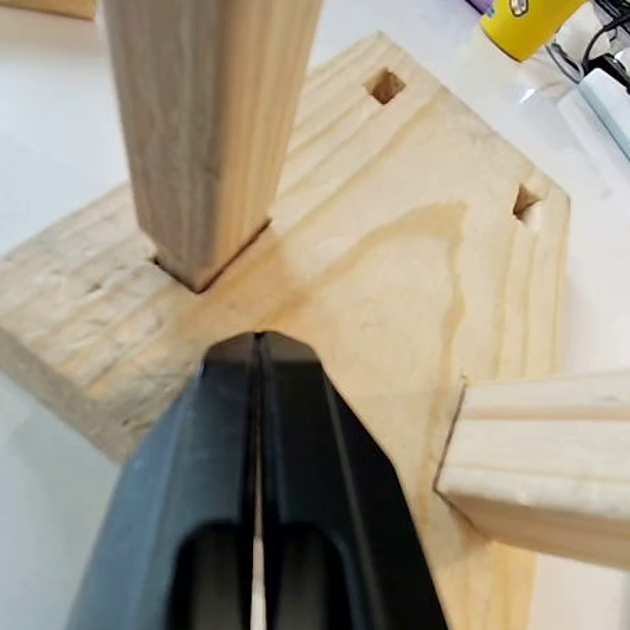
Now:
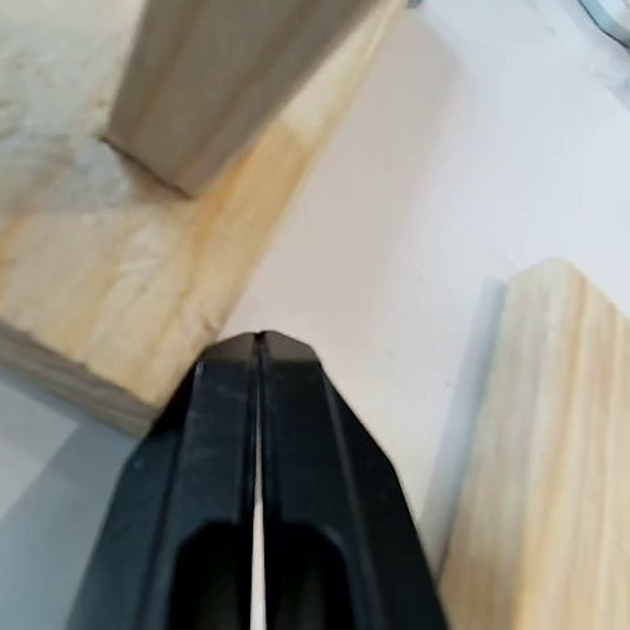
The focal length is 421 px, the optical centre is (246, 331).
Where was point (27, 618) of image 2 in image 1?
out of view
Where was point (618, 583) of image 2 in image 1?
out of view
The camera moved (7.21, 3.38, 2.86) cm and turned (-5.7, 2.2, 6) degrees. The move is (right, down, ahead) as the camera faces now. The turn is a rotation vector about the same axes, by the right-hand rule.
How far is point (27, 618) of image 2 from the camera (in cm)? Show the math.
In image 1: out of view, so can't triangulate
Estimated depth ≈ 6.8 cm
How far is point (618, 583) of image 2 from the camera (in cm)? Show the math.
In image 1: out of view, so can't triangulate
Estimated depth ≈ 9.7 cm
